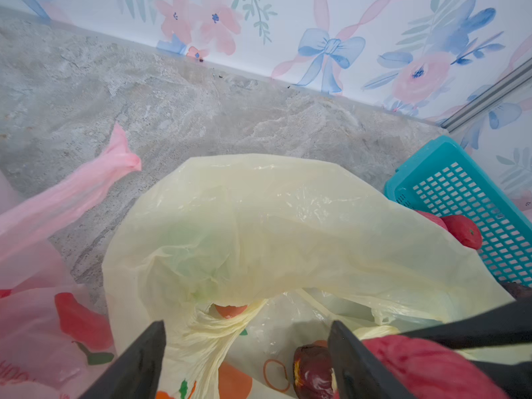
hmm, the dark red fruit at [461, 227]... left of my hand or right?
right

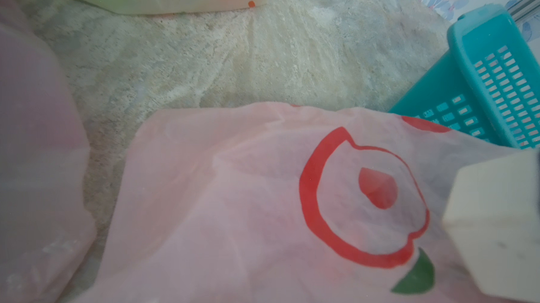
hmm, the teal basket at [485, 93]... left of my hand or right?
right

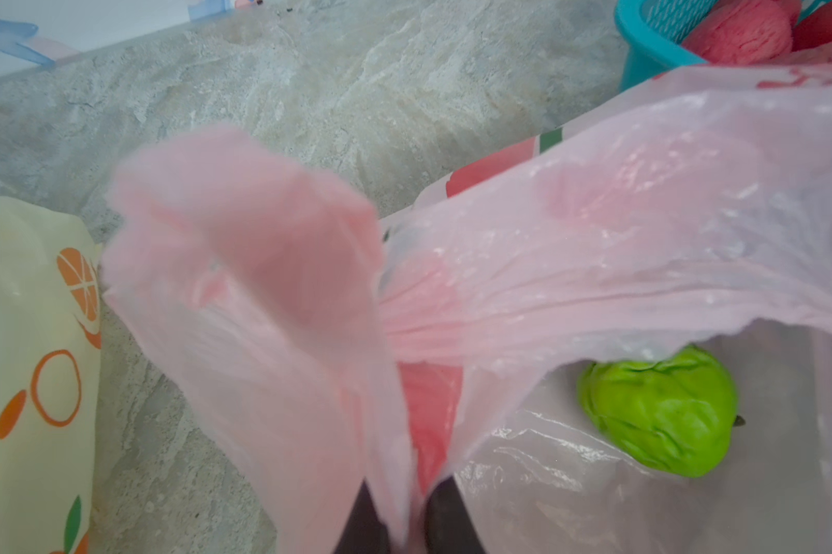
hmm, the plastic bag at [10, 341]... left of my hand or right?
left

